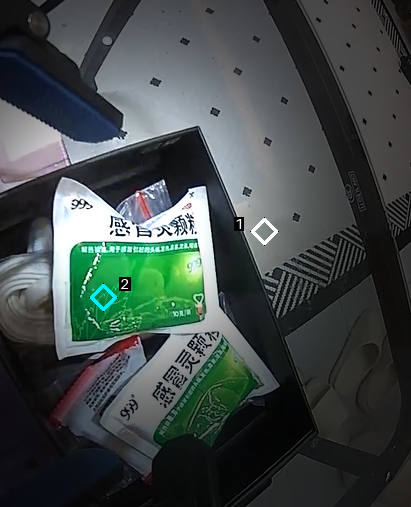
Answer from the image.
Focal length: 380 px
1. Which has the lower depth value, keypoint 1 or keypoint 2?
keypoint 2
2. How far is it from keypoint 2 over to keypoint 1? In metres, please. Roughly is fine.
roughly 0.71 metres
